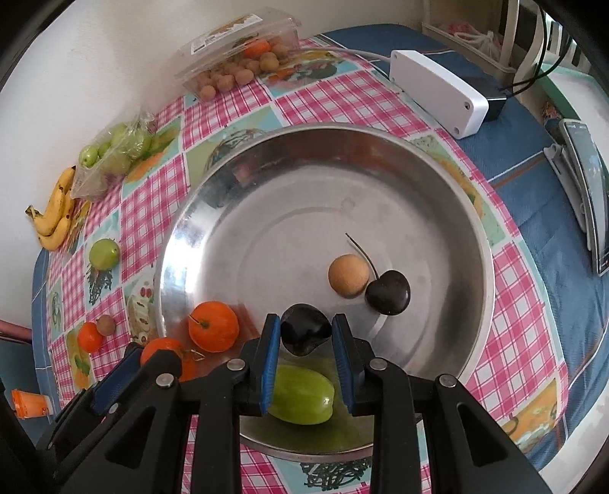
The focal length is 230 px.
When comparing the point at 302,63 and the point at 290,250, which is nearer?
the point at 290,250

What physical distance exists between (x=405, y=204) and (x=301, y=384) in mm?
140

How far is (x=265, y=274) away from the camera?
17.4 centimetres

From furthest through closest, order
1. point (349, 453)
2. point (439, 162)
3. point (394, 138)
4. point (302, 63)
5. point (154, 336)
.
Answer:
point (302, 63), point (154, 336), point (439, 162), point (394, 138), point (349, 453)

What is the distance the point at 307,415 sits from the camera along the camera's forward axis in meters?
0.11

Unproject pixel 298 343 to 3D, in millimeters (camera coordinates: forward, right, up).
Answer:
(121, -2, -45)

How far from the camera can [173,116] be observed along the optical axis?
0.29m

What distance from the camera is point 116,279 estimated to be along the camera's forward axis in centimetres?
21.9

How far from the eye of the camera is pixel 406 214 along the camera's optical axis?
6.14 inches

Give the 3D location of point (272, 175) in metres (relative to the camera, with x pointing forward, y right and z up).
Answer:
(0.186, -0.026, 0.072)

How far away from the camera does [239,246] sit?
0.606 feet

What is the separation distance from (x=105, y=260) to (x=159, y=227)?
86 mm

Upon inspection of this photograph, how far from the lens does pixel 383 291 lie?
13.2cm

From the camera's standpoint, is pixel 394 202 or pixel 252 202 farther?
pixel 252 202

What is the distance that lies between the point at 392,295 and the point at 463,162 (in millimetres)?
143

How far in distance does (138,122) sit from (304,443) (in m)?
0.41

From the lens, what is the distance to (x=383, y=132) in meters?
0.14

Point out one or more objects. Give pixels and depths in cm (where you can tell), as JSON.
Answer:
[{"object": "dark cherry", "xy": [388, 293], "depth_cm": 13.0}, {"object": "tan longan", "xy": [348, 274], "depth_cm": 13.7}, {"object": "green fruit", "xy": [303, 395], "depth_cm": 11.6}, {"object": "bowl", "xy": [267, 160], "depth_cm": 17.9}, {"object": "phone", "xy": [586, 194]}, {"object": "white power adapter", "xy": [438, 93], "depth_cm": 15.0}]
